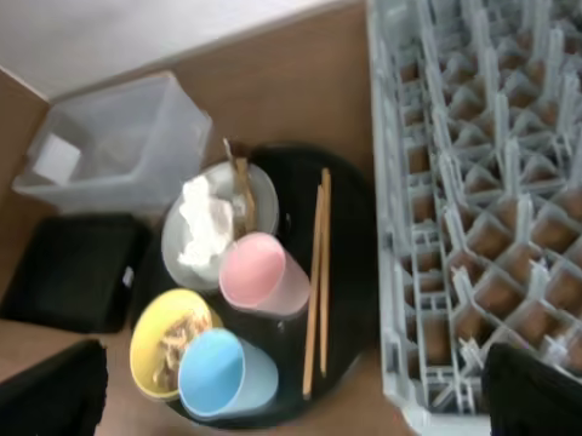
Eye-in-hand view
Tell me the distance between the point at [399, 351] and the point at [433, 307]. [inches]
3.5 in

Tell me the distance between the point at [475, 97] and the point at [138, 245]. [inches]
19.4 in

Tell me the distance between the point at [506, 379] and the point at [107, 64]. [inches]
39.4 in

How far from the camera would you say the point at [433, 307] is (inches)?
14.5 in

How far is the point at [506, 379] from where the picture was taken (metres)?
0.084 m

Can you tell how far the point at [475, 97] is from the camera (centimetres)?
44.2 cm

